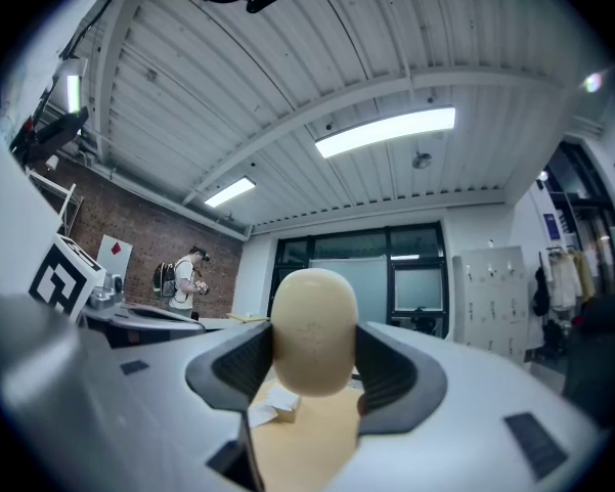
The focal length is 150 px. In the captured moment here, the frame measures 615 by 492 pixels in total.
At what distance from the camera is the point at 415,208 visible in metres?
2.055

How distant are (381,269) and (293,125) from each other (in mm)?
2400

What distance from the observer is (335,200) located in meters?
2.589

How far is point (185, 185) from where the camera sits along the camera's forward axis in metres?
2.394

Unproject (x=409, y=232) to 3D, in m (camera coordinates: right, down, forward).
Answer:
(1.793, -0.237, 2.393)

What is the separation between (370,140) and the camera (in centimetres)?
105.2

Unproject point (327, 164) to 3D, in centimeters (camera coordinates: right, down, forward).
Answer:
(25.4, -104.7, 182.6)

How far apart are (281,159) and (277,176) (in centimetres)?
35.4

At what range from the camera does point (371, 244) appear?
2.696m

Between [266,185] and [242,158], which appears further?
[266,185]

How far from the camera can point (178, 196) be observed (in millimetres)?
2759

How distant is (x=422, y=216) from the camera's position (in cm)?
210.9

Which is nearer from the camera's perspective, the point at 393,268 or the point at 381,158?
the point at 381,158

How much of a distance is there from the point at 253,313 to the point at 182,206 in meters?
2.692

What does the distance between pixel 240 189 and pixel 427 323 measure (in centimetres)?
331.3

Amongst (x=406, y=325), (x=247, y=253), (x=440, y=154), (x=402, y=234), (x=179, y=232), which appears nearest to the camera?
(x=440, y=154)

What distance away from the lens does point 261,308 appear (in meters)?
3.201
